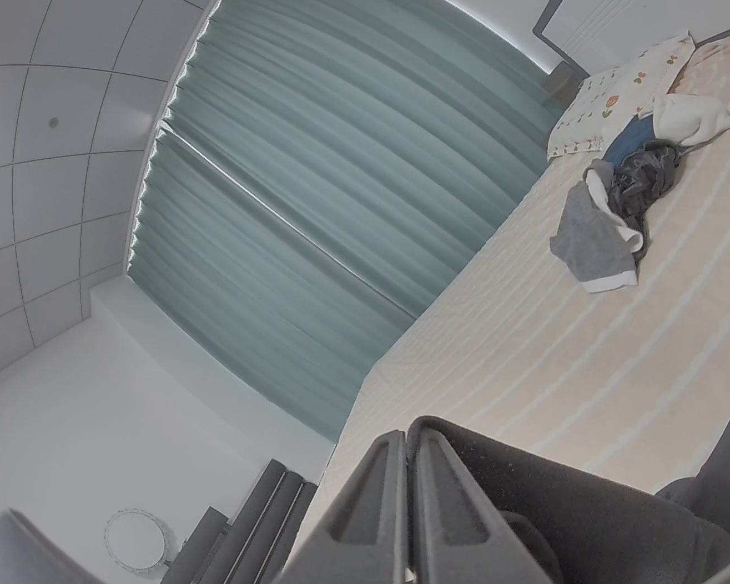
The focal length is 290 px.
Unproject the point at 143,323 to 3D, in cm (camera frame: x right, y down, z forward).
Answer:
(-216.3, 30.9, 245.4)

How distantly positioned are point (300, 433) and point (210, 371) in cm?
103.9

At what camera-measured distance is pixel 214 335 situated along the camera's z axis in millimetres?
2561

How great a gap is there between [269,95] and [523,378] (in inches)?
81.81

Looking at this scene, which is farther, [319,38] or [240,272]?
[240,272]

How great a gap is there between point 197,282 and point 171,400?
3.698 ft

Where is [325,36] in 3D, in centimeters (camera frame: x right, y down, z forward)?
(-29.2, -155.7, 140.8)

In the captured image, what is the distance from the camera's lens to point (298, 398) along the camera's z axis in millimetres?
2583

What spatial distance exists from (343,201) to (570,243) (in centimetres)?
151.3

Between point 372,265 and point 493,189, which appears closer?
point 493,189

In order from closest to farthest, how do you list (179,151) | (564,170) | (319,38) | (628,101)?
(628,101) < (564,170) < (319,38) < (179,151)

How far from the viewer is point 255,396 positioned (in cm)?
264.9

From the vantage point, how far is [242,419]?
2412mm

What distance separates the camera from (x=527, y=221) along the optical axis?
0.959m

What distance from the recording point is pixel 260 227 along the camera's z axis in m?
2.008

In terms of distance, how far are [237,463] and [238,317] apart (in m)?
1.344

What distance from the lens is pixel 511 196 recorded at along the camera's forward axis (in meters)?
1.492

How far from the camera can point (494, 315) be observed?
736 millimetres

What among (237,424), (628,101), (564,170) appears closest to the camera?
(628,101)

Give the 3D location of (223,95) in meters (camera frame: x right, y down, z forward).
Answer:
(-1.044, -1.371, 1.711)

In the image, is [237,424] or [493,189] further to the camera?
[237,424]

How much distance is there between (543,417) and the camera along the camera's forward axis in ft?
1.191

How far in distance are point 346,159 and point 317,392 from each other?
6.258 ft
